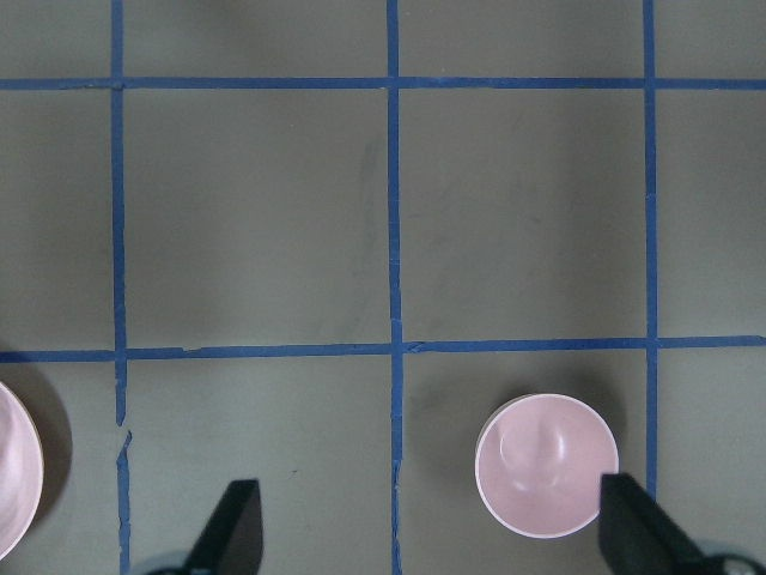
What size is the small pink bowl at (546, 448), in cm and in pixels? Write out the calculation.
True size ≈ 11.7 cm
Edge pixels: (546, 394), (546, 537)
Size in the image = 537 − 394 = 143 px
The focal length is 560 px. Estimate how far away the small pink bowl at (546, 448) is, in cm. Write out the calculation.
Depth = focal length × true size / size in the image = 560 × 11.7 / 143 = 45.8 cm
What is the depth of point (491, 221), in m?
0.500
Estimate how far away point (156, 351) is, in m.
0.489
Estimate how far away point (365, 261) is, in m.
0.496
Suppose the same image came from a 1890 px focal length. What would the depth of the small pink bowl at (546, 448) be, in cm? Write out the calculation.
Depth = focal length × true size / size in the image = 1890 × 11.7 / 143 = 154.6 cm
